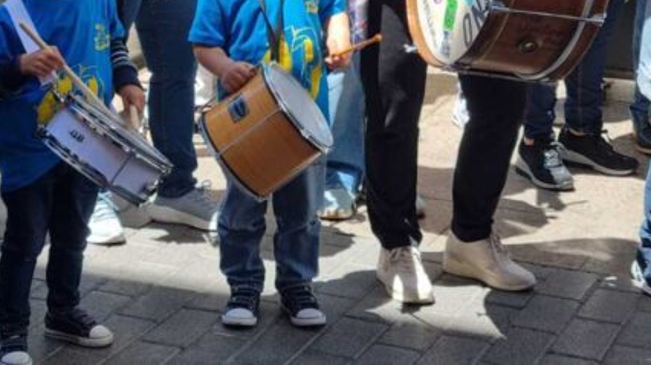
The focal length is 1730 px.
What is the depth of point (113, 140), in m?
4.379
